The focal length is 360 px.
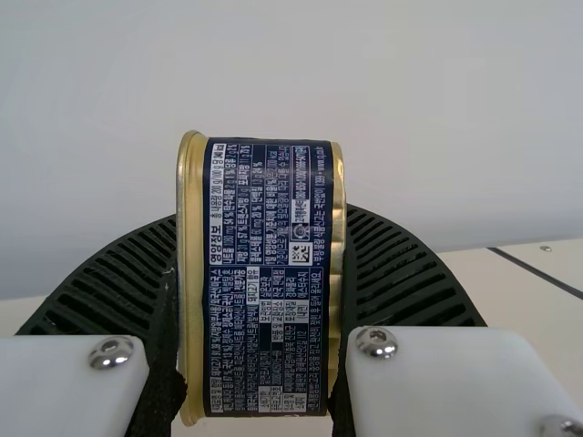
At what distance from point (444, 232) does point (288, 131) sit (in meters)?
0.27

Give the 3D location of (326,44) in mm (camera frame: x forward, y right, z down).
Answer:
(373, 37, -178)

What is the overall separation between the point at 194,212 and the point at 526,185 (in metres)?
0.56

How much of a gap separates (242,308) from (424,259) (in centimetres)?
5.3

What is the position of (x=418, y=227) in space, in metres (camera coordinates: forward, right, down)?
(0.488, 0.174, 0.020)

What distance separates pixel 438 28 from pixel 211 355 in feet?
1.39

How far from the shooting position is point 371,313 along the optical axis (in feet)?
0.27

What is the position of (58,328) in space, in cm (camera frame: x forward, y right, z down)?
(7.9, -5.2, 2.6)

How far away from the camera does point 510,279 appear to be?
0.38 meters

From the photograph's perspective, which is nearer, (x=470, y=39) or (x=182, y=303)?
(x=182, y=303)

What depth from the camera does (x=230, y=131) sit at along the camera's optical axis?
15.16 inches

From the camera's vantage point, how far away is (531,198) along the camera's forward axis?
0.53 meters

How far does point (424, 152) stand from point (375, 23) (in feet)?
0.54

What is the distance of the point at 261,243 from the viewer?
9.9cm

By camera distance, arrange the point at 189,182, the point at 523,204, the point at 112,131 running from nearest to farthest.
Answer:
the point at 189,182, the point at 112,131, the point at 523,204

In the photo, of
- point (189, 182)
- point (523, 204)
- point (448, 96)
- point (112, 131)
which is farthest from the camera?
point (523, 204)

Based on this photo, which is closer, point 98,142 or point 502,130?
point 98,142

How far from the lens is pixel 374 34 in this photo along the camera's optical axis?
0.38m

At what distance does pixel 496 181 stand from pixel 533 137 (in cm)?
7.5

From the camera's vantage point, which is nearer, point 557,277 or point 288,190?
point 288,190

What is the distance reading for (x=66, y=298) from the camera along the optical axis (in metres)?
0.09

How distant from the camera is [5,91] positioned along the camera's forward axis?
0.32 metres

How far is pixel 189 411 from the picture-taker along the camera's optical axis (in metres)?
0.10
